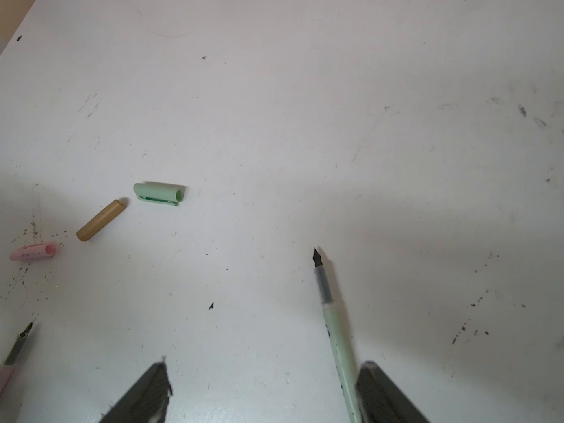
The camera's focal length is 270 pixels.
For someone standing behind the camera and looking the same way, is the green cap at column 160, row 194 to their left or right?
left
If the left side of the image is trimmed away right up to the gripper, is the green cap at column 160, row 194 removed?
yes
